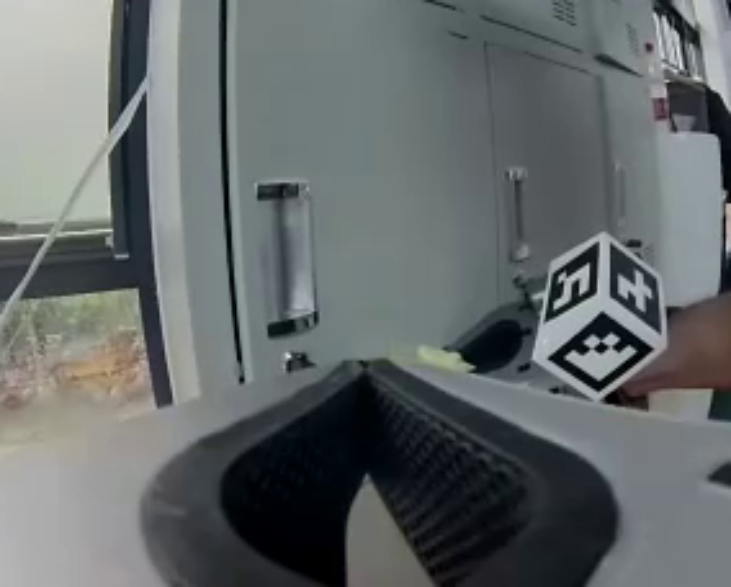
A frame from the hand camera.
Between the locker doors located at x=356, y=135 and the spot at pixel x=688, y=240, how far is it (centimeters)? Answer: 87.9 cm
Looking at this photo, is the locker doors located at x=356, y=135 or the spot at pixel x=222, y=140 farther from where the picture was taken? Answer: the locker doors located at x=356, y=135
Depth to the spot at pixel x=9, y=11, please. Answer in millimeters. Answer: 583 mm
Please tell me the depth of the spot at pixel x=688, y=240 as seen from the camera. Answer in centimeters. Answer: 75.5 cm
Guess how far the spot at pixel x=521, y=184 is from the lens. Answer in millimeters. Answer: 431 mm
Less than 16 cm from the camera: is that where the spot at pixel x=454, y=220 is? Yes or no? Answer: no
